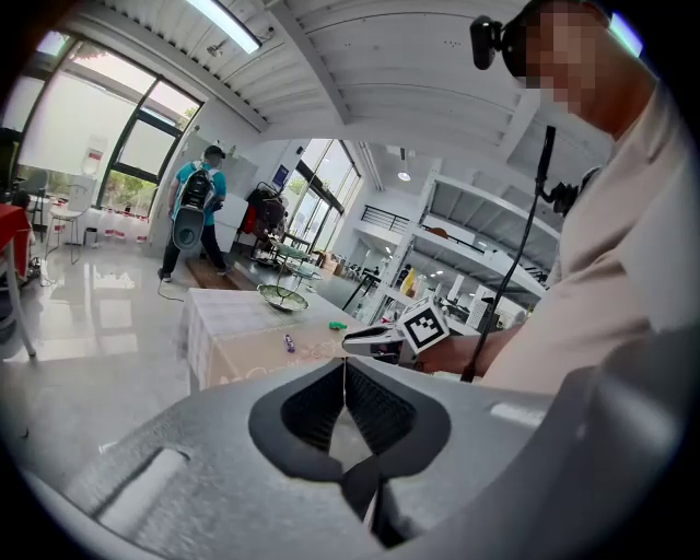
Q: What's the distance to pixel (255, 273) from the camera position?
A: 2.38 m
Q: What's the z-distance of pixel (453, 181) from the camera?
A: 0.90 m
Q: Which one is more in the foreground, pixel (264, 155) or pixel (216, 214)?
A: pixel (216, 214)
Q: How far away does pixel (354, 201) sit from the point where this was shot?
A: 6.51 m
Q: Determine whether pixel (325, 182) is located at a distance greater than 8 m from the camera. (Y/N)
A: N
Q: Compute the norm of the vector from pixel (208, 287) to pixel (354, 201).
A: 6.15 m
